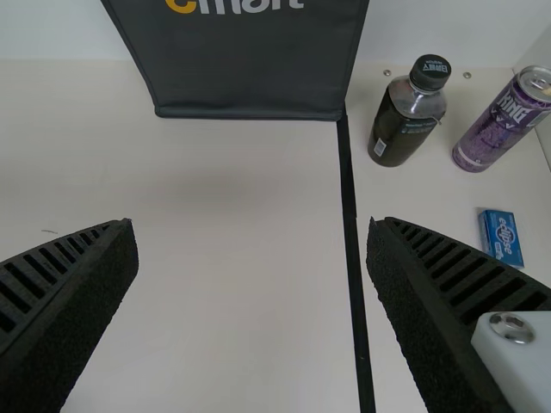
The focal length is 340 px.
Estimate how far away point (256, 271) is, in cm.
43.9
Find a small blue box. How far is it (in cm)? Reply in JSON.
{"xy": [501, 237], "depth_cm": 44.2}
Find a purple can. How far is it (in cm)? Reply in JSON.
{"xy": [504, 120], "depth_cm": 40.7}
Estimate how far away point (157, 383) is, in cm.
38.3
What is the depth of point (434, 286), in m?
0.079
